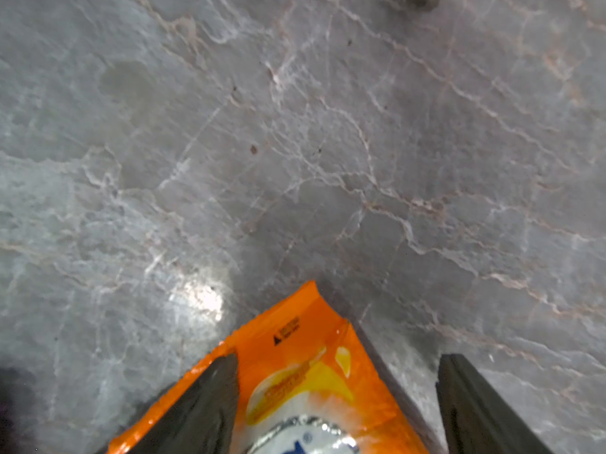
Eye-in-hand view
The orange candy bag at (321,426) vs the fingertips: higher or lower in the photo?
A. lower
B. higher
A
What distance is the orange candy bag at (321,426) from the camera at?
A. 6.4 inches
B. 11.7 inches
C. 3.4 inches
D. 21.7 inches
C
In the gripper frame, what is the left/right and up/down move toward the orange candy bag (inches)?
left by 0.1 inches; down by 0.2 inches
